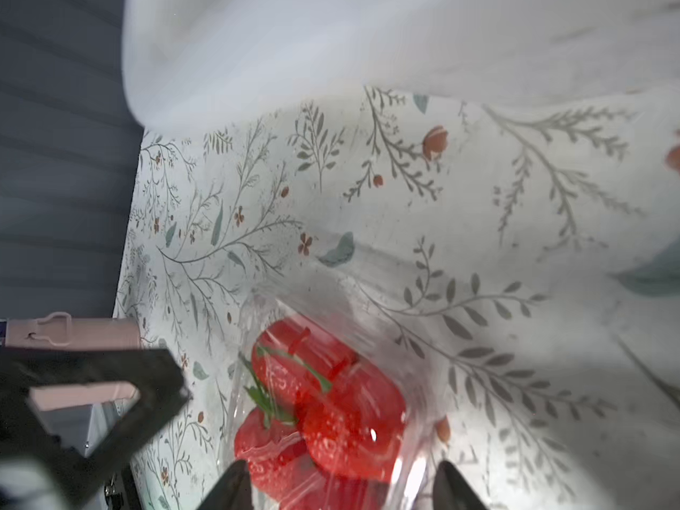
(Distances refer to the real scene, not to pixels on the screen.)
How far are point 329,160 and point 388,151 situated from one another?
40mm

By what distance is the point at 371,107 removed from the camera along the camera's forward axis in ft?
0.57

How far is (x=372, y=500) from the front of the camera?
0.373ft

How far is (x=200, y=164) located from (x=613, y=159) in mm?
306

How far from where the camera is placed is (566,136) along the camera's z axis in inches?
4.31

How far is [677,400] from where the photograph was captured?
8.5 centimetres

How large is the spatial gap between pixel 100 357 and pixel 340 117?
5.66 inches

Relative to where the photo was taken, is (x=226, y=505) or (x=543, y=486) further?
(x=543, y=486)

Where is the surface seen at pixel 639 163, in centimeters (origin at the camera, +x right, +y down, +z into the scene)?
(8.0, -2.3, 9.6)

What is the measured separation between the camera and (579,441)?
0.322ft

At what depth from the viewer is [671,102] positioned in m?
0.09

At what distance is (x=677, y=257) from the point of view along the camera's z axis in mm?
88

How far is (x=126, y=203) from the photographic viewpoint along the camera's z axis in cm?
52.2

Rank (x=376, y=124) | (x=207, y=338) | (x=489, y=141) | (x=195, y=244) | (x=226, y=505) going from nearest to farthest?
1. (x=226, y=505)
2. (x=489, y=141)
3. (x=376, y=124)
4. (x=207, y=338)
5. (x=195, y=244)

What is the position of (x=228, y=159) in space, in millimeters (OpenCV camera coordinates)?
(-87, -68, 284)

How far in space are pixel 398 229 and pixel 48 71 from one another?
1.630 feet

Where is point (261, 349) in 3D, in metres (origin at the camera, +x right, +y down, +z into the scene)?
(-0.034, 0.039, 0.155)

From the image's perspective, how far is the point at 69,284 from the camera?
1.677 ft

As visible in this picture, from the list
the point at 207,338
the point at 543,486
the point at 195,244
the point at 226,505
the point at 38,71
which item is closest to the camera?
the point at 226,505

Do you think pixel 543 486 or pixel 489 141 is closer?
pixel 543 486

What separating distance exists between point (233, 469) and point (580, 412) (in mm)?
94

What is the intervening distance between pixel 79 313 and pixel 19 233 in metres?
0.13

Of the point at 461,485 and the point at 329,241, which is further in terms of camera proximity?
the point at 329,241
